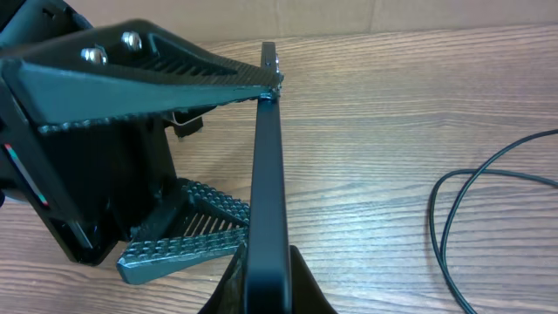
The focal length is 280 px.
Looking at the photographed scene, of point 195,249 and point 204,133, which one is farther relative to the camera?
point 204,133

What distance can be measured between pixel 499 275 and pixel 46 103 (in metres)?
0.384

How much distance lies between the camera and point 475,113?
1.197 ft

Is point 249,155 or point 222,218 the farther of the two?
point 249,155

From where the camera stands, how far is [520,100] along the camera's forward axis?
14.28 inches

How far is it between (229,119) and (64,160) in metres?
0.322

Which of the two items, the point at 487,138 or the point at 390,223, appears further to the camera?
the point at 487,138

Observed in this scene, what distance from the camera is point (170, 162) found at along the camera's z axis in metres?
0.177

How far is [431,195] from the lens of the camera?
1.081ft

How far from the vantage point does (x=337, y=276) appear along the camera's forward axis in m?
0.309

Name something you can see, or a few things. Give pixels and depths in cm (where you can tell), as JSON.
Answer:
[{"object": "cardboard wall", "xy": [350, 17], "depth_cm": 43.2}, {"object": "phone", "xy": [265, 174]}]

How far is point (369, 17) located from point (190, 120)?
1.180ft

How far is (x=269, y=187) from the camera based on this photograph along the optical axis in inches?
2.95

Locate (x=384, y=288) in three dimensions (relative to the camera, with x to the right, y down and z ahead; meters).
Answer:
(0.114, 0.140, 0.297)

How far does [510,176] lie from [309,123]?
0.246m

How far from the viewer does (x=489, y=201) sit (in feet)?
1.042

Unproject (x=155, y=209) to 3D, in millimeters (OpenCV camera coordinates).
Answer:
(-70, 31, 163)

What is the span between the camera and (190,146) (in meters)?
0.409
